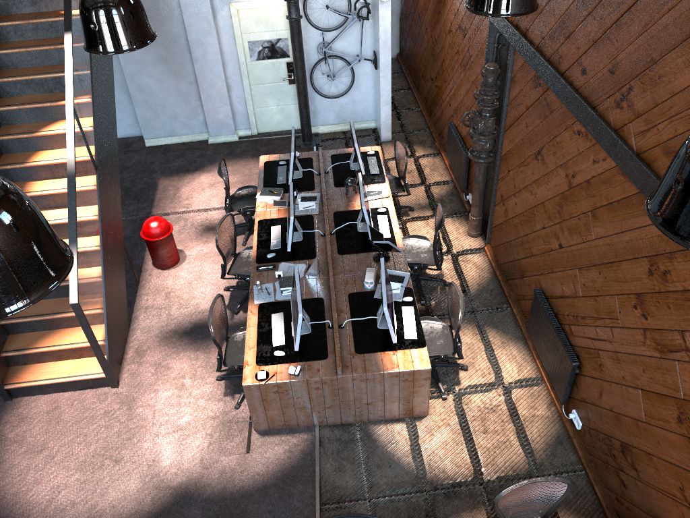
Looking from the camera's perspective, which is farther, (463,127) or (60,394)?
(463,127)

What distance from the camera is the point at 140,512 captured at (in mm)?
5343

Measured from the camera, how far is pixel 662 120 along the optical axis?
3.78m

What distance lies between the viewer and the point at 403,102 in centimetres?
1126

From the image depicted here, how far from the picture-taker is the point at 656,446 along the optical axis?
427cm

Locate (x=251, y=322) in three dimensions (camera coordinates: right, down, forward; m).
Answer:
(-0.95, 0.64, 6.06)

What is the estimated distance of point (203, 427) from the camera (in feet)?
19.7

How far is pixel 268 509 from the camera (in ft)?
17.4

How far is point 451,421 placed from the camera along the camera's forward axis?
19.4ft

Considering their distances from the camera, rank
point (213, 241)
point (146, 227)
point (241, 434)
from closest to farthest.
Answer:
point (241, 434), point (146, 227), point (213, 241)

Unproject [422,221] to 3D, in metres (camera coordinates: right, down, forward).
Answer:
(1.10, -0.53, 8.42)

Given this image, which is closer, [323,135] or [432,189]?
[432,189]

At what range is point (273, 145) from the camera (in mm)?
10282

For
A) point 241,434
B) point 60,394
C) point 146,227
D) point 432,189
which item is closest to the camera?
point 241,434

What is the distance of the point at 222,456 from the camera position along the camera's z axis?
5729mm

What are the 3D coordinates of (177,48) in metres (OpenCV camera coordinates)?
(-2.68, -3.35, 9.55)

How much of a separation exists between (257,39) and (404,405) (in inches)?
257

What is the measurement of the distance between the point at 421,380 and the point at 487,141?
310 cm

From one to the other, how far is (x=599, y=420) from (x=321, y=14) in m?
7.12

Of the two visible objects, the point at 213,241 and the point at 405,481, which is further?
the point at 213,241

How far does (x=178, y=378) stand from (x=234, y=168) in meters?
4.30

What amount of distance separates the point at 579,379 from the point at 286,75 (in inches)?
273

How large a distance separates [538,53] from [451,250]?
3.04 meters
